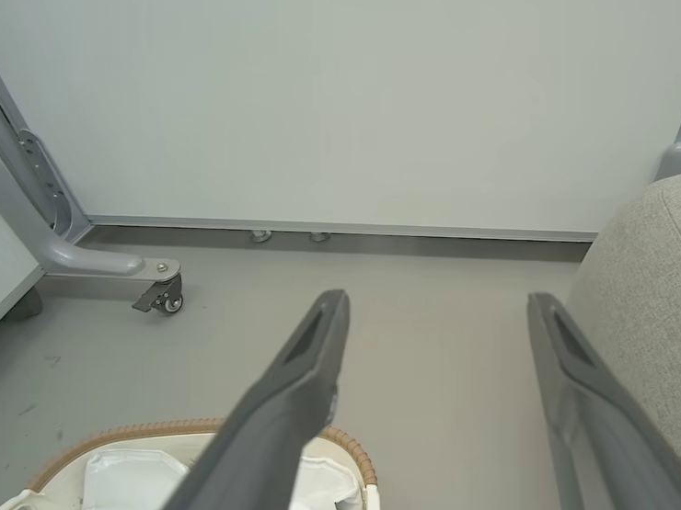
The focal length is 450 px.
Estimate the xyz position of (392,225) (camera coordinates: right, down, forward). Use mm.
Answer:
(85, -47, 729)

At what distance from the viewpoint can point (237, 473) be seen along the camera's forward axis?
69 millimetres

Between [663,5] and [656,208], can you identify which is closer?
[656,208]

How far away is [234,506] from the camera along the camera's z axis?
64mm

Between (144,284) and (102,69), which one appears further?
(144,284)

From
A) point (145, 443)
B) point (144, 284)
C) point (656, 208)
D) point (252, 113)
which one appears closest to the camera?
point (656, 208)

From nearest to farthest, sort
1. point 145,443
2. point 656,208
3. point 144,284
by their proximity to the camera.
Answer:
point 656,208 < point 145,443 < point 144,284

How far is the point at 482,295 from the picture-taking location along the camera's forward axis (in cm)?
68.7

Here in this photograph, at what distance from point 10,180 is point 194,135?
0.244 metres

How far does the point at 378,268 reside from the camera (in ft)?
2.527

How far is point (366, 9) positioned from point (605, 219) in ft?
1.472

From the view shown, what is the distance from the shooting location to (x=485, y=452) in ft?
1.636

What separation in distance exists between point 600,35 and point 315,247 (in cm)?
55.1

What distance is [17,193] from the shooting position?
27.00 inches

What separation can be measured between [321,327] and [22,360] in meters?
0.786

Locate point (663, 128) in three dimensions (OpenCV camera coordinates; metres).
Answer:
(0.421, -0.169, 0.530)

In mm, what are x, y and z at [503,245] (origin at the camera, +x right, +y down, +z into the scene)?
(291, -16, 773)

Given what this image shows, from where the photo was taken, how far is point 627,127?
0.542 metres

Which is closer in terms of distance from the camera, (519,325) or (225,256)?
(519,325)

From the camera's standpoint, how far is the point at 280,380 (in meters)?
0.086

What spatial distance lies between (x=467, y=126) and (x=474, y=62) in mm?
84

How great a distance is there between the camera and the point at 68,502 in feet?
1.374

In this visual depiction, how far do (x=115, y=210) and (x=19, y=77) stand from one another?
0.755ft
